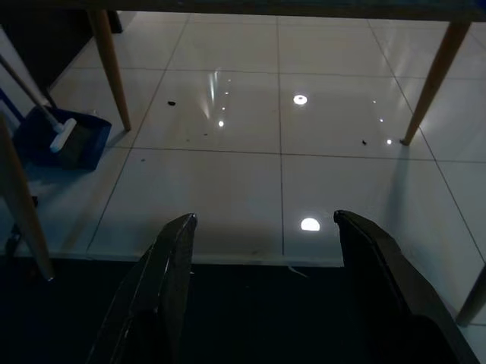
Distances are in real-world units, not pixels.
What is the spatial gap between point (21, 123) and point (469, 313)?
144.7cm

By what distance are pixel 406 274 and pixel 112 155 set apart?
1.229 metres

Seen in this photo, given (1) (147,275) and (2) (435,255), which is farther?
(2) (435,255)

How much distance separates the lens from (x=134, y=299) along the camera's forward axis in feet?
0.225

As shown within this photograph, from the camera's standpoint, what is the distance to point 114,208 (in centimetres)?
102.2

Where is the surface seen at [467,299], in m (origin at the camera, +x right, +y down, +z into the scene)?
(0.521, 0.286, 0.729)

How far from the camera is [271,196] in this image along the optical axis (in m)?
1.042

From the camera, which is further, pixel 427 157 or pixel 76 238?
pixel 427 157

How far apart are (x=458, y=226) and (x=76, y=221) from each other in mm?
1189

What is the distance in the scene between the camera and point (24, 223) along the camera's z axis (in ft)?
2.310

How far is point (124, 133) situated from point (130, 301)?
1.291 metres

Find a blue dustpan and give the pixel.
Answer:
[94,144]

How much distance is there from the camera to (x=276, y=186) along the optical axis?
1.068m

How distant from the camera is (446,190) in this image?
1.046 m

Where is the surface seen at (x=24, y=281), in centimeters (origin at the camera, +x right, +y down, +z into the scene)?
(-61.0, 28.7, 86.5)

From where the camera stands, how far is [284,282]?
2.802 ft

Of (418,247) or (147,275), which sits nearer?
(147,275)

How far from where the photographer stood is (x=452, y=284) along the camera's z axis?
0.844m
